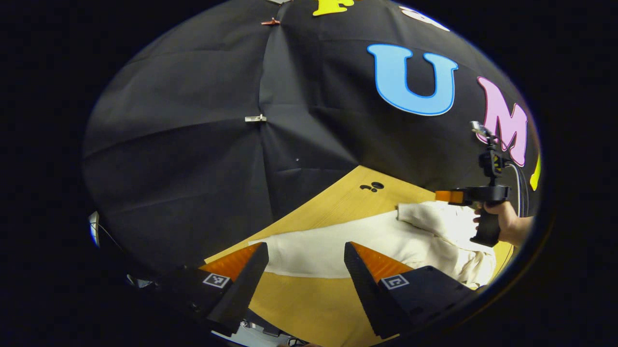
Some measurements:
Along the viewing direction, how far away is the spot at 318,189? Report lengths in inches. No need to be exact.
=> Roughly 31 in from the viewpoint.
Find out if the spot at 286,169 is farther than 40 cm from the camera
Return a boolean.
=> True
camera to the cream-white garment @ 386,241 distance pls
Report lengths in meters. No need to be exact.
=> About 0.32 m from the camera.
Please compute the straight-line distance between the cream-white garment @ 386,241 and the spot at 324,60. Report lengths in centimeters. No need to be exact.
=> It comes to 78 cm.
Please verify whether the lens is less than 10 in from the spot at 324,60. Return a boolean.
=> False
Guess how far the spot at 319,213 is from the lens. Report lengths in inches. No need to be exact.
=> It's roughly 17 in from the lens.
